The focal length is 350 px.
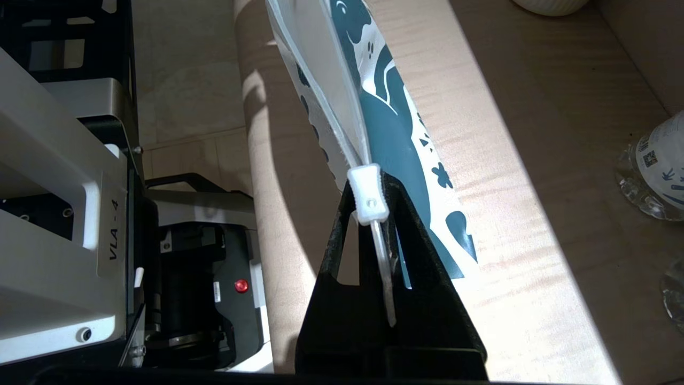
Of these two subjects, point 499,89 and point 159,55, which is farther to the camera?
point 159,55

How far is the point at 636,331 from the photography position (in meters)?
0.224

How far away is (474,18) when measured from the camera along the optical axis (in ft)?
1.082

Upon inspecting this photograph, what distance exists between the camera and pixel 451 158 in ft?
0.879

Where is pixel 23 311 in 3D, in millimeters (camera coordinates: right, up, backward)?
(-218, -80, -229)

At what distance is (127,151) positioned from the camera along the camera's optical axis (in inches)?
15.04

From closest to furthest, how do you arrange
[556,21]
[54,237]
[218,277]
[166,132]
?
1. [54,237]
2. [556,21]
3. [218,277]
4. [166,132]

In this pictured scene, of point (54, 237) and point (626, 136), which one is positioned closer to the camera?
point (54, 237)

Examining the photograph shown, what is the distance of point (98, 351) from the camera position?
0.294 m

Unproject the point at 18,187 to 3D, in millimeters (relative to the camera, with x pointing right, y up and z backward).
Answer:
(-299, 6, -310)

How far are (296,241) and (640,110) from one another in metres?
0.315

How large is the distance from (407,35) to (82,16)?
411 millimetres

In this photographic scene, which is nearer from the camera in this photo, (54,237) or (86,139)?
(54,237)

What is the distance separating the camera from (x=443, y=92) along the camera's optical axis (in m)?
0.293

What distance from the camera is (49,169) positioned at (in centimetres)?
26.7

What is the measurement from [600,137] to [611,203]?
0.196ft

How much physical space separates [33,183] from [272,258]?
242 mm

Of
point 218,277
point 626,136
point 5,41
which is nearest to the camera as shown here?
point 626,136

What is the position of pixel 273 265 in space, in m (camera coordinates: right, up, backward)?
(-0.049, -0.049, -0.236)

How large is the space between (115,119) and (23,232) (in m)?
0.211

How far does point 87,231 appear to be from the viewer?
0.943 feet

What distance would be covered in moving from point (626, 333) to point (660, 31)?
10.18 inches

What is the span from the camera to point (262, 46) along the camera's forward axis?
30.2 centimetres
